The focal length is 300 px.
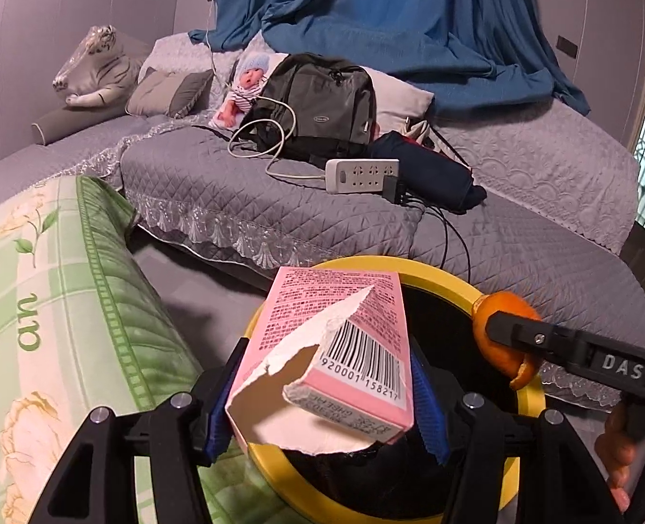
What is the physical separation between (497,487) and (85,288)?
282mm

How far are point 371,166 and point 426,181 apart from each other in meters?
0.156

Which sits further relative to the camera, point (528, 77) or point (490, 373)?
point (528, 77)

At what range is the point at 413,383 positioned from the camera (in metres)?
0.090

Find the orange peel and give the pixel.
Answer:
(496,304)

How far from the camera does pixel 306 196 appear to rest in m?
0.637

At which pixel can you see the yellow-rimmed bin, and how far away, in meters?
(448,286), 0.298 meters

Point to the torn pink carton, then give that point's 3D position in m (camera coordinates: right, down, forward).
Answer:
(328, 348), at (0.002, 0.026, 0.085)

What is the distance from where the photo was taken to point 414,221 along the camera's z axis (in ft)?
2.101

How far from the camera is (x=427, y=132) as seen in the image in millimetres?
886

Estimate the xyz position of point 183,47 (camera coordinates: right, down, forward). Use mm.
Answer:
(-800, -1228, 1217)

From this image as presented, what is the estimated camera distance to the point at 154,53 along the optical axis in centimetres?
128.0

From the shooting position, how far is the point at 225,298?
3.099ft

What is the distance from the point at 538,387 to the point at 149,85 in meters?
1.887

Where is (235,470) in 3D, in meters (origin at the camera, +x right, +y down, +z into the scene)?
(-0.052, 0.122, 0.136)

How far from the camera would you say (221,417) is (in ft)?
0.239

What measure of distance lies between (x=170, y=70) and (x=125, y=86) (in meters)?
0.324

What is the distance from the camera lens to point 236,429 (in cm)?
7.8

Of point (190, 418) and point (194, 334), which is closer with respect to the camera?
point (190, 418)

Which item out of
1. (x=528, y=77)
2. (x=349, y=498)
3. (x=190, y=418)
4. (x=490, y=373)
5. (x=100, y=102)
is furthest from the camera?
(x=100, y=102)
